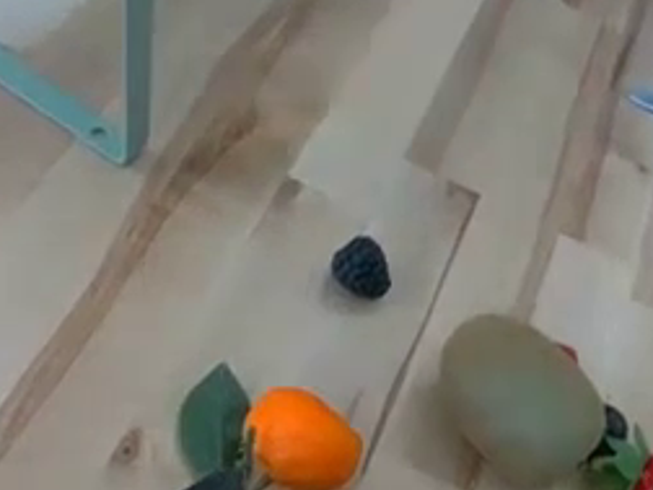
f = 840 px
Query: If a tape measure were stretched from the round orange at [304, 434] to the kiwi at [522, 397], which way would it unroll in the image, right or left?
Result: right
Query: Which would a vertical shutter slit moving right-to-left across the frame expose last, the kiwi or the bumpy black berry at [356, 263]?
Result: the bumpy black berry
